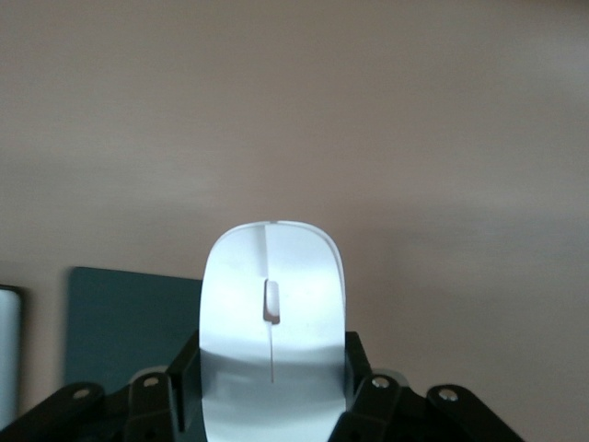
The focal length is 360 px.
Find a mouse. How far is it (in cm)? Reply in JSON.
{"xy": [272, 318], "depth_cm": 13.6}
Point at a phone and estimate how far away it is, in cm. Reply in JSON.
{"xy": [11, 295], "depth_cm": 29.4}
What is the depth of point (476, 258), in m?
0.292
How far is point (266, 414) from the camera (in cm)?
14.0
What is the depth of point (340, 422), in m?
0.088
